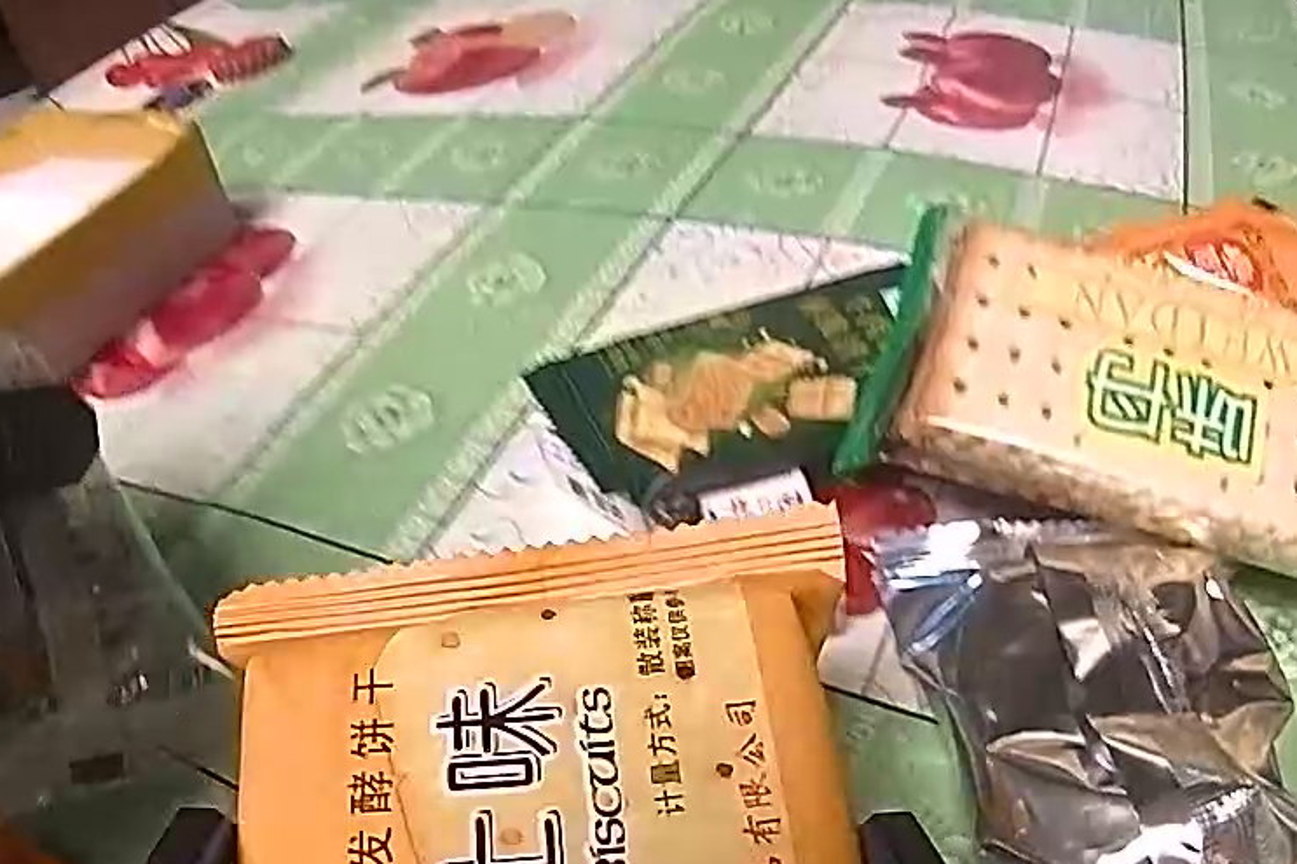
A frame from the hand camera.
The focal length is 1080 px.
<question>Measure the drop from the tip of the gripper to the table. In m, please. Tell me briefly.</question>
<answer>The tips are 0.040 m up.</answer>
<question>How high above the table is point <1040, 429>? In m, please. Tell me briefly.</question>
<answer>It's 0.036 m up.</answer>
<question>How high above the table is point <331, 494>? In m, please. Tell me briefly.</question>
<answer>It's 0.000 m up.</answer>
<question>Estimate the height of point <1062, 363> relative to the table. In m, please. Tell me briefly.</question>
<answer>It's 0.041 m up.</answer>
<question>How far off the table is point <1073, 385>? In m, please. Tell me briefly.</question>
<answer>Its height is 0.040 m.</answer>
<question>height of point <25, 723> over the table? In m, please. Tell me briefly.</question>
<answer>Its height is 0.033 m.</answer>
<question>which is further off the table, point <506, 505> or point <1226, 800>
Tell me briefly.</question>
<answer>Point <1226, 800> is higher.</answer>
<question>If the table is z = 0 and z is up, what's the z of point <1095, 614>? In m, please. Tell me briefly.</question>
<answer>It's 0.022 m up.</answer>
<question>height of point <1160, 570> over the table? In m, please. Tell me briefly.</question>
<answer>Its height is 0.021 m.</answer>
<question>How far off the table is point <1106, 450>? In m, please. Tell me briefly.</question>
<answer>Its height is 0.036 m.</answer>
